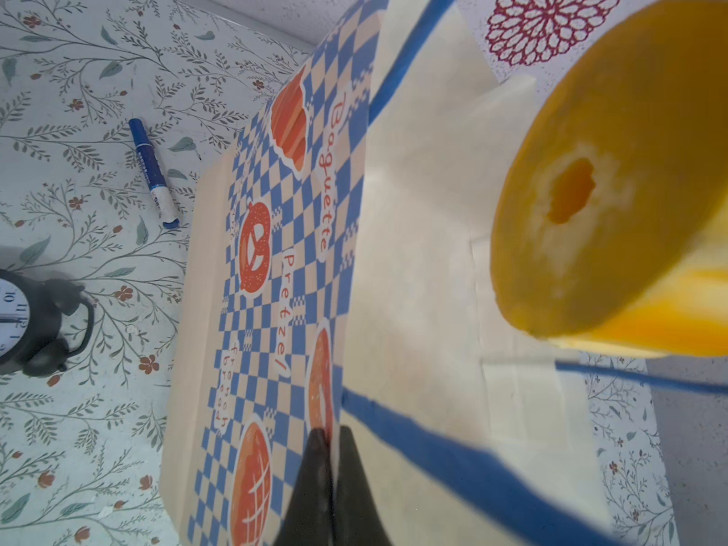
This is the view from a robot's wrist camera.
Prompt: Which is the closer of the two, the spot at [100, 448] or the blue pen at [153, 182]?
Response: The spot at [100, 448] is closer to the camera.

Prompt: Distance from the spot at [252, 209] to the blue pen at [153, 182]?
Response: About 23.4 cm, straight-line.

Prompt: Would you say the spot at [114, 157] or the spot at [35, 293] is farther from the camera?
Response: My answer is the spot at [114, 157].

